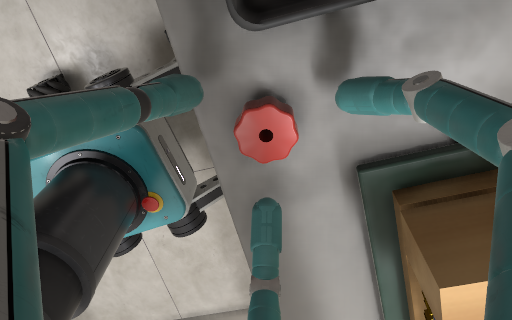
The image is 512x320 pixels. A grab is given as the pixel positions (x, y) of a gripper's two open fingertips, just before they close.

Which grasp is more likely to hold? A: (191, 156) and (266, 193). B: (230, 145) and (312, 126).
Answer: B

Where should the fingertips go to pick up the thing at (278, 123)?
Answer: [[213, 120], [320, 124]]

